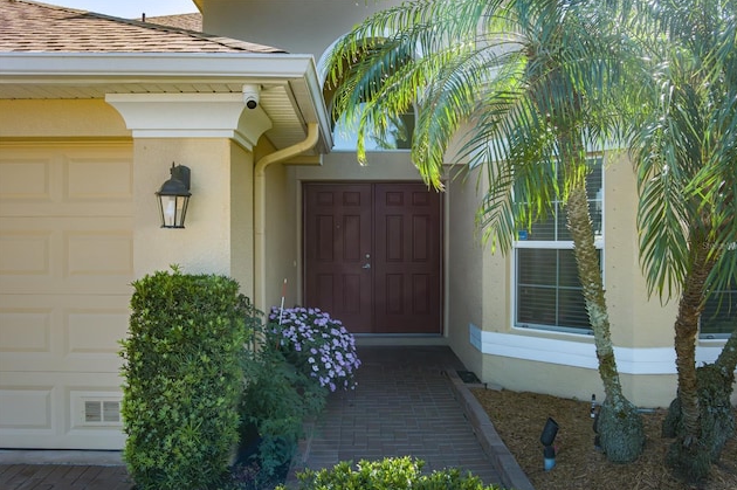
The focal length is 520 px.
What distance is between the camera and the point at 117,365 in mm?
4156

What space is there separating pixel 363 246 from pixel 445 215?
1.46 m

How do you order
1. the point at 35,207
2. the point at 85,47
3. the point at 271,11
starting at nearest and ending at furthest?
1. the point at 85,47
2. the point at 35,207
3. the point at 271,11

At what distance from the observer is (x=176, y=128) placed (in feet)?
12.3

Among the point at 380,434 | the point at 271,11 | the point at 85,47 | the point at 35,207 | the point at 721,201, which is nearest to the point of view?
the point at 721,201

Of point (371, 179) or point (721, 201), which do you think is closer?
point (721, 201)

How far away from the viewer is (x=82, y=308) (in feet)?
13.8

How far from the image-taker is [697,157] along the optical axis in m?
2.90

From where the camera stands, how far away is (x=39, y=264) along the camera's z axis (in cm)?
422

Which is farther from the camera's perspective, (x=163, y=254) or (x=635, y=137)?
(x=163, y=254)

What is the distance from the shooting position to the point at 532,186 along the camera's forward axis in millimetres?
3219

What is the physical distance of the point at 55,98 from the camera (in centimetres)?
394

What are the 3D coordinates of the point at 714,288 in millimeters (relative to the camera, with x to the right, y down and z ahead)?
(1834, 230, 2759)

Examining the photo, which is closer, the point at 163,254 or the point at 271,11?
the point at 163,254

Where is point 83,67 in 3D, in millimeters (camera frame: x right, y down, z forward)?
(-1840, -1149, 3371)

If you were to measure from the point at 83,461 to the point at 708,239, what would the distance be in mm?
4611

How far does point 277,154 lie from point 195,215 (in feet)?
4.91

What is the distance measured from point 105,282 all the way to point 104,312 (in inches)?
9.6

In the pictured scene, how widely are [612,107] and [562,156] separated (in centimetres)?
45

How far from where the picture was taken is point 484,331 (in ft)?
20.5

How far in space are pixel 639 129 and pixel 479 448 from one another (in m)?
3.06

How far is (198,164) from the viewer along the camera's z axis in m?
3.79

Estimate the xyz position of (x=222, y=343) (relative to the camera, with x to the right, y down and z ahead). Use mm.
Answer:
(-935, 631, 3345)
